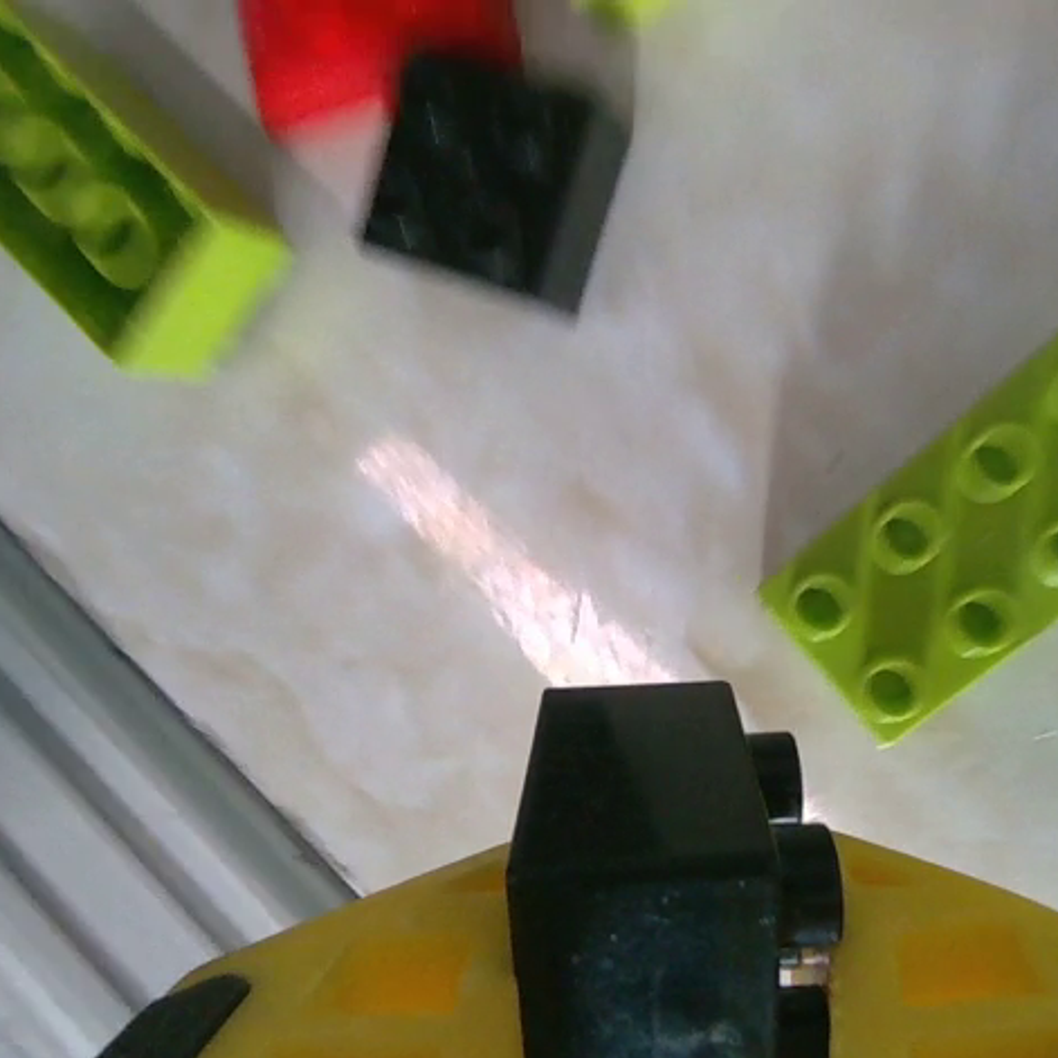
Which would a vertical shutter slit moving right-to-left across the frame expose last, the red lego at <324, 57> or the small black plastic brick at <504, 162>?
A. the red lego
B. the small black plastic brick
A.
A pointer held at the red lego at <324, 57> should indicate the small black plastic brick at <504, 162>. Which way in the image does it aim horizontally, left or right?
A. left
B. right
B.
